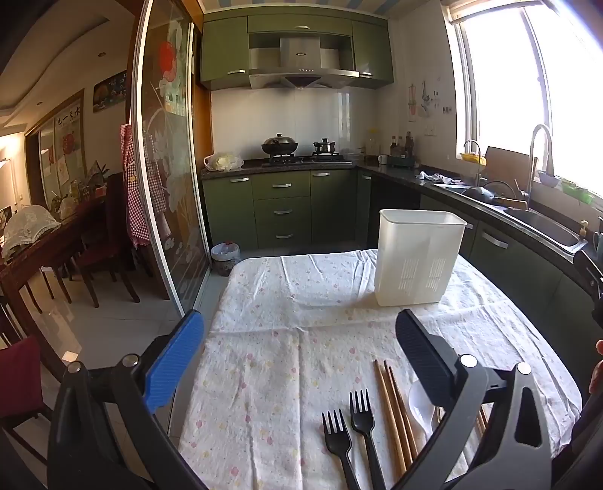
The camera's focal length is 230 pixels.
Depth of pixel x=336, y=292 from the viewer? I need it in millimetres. 430 mm.
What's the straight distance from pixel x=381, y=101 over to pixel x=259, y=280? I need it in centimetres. 243.1 cm.
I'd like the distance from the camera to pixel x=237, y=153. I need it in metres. 2.160 m.
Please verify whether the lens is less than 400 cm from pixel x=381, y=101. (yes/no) Yes.
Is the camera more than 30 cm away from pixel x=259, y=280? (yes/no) Yes.
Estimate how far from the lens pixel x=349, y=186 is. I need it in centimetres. 190.4 cm.
